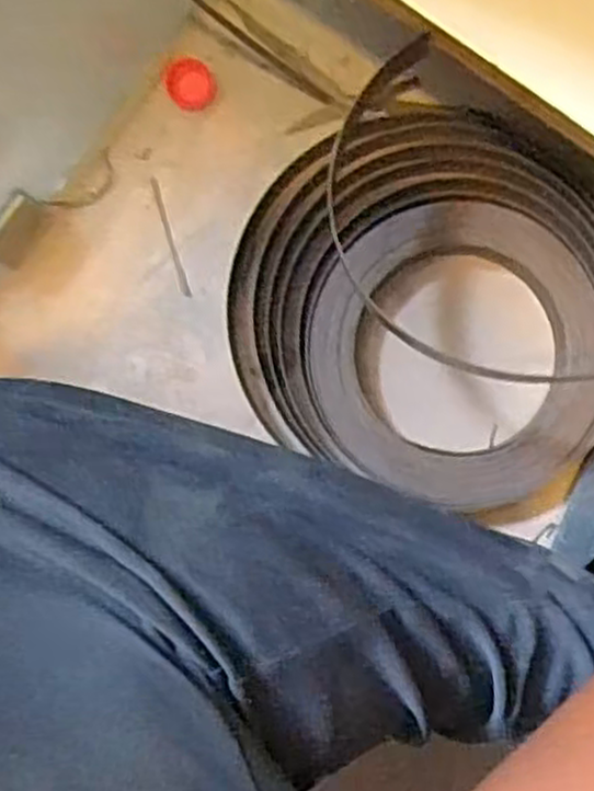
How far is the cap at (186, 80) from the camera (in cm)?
54.3
